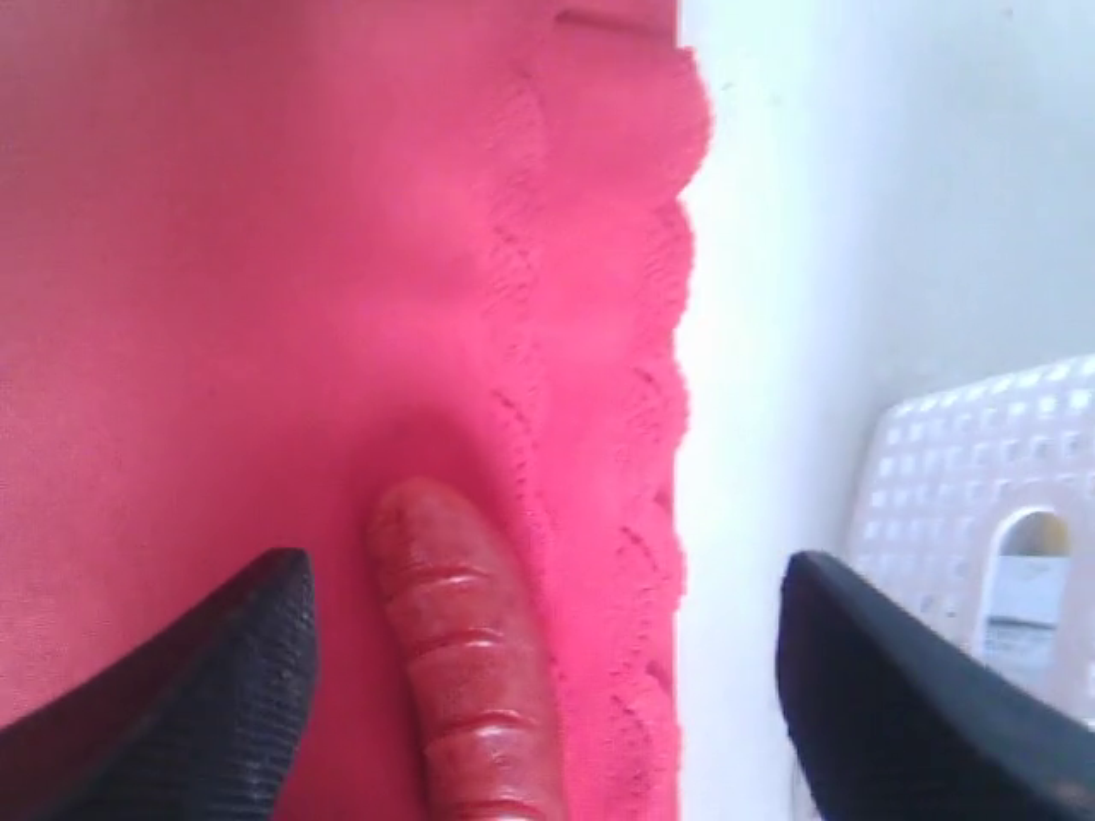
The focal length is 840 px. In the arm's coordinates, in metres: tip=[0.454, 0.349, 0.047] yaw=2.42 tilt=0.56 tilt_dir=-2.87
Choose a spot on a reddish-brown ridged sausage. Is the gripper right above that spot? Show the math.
Reddish-brown ridged sausage: pixel (452, 659)
Where the gripper would land: (466, 570)
Offset right in the picture ≈ -0.002 m
Offset up in the picture ≈ -0.017 m
Picture right, in the arm's axes = (cos(yaw), sin(yaw)) = (cos(2.42), sin(2.42)) = (-0.751, 0.661)
Picture up, in the arm's axes = (-sin(yaw), cos(yaw)) = (-0.661, -0.751)
Move = offset right × picture right + offset up × picture up = -0.002 × (-0.751, 0.661) + (-0.017) × (-0.661, -0.751) = (0.013, 0.011) m
Goal = tip + move = (0.454, 0.349) + (0.013, 0.011) = (0.467, 0.360) m
Length of the move = √(0.013² + 0.011²) = 0.017 m
Lined up (within 0.02 m)? 0.017 < 0.02, so yes
